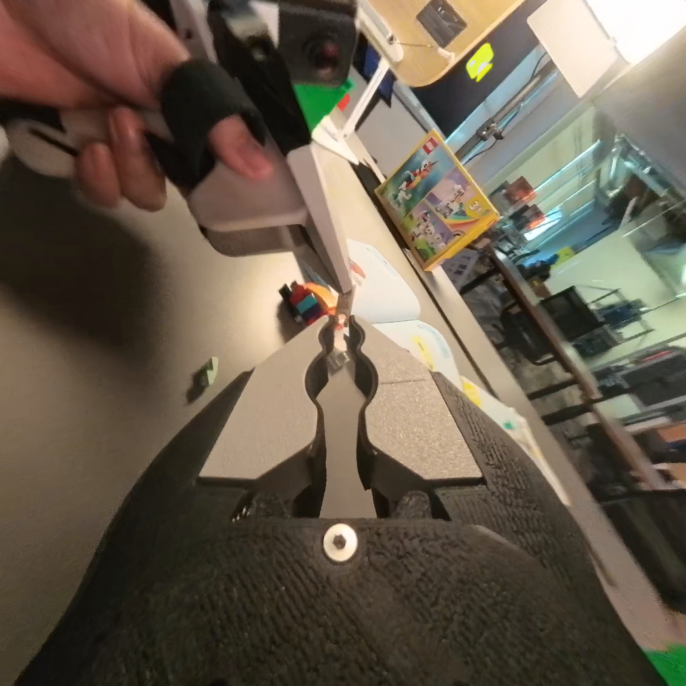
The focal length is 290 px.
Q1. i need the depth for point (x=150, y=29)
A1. 10.7 centimeters.

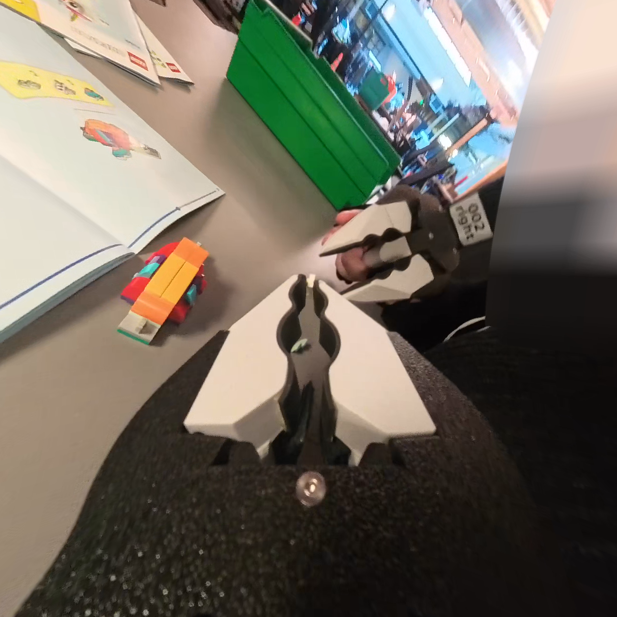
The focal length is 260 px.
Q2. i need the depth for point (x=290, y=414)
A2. 17.8 centimeters.

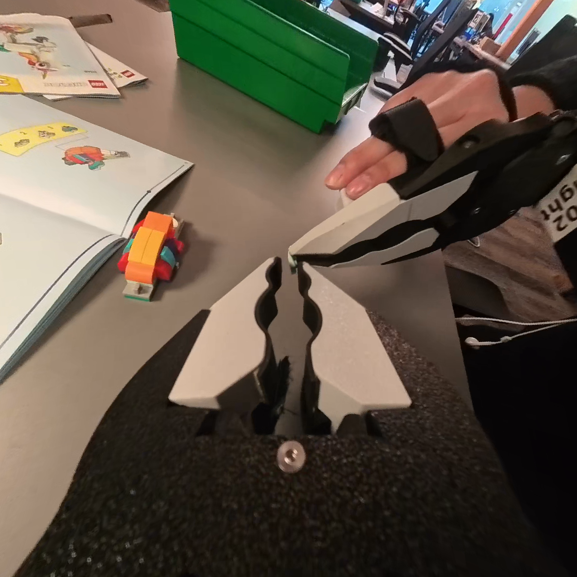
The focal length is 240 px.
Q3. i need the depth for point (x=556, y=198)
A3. 14.4 centimeters.

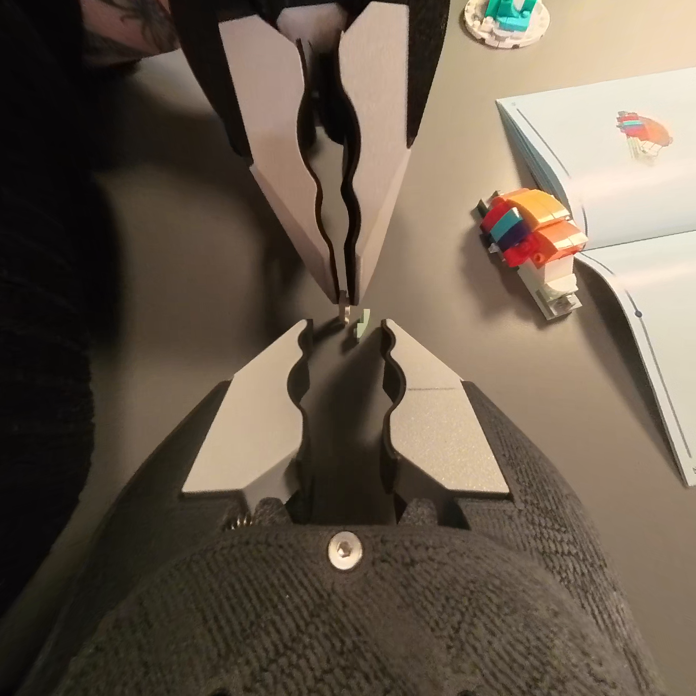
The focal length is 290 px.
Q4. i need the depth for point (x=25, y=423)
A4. 10.0 centimeters.

